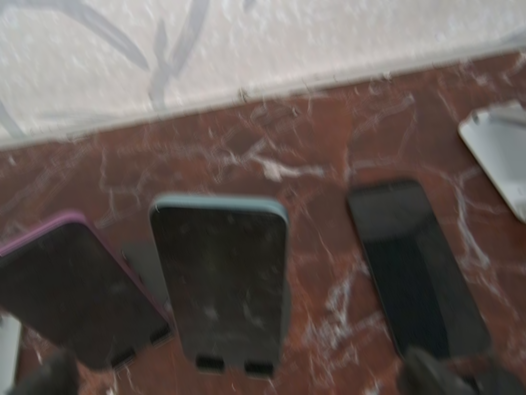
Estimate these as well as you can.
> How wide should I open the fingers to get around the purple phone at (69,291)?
7.5 centimeters
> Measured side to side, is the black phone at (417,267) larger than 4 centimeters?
Yes
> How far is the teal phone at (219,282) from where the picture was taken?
18.5 centimeters
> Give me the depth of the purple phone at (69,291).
21.5 centimeters
